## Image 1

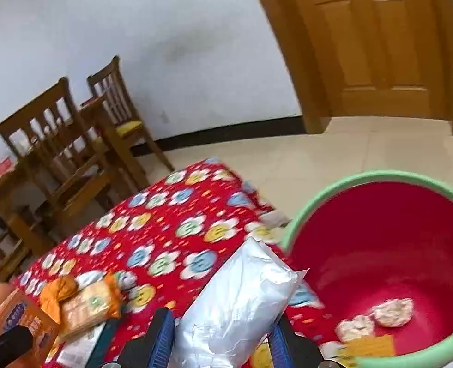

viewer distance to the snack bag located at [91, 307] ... 0.23 metres
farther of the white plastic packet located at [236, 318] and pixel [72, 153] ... pixel [72, 153]
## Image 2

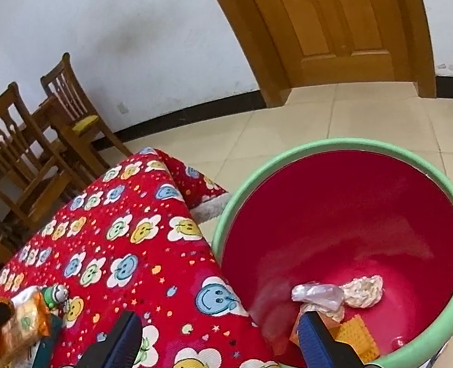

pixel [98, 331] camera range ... 0.20 metres
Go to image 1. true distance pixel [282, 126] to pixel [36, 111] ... 1.38 metres
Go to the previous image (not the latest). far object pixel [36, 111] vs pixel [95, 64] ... pixel [95, 64]
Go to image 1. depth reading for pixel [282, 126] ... 1.77 metres
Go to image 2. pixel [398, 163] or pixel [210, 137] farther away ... pixel [210, 137]
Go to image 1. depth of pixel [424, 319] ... 0.34 metres
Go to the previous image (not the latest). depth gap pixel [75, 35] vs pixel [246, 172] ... 0.41 metres
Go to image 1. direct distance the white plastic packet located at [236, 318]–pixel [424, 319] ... 0.43 metres
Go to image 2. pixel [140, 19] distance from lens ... 1.49 metres
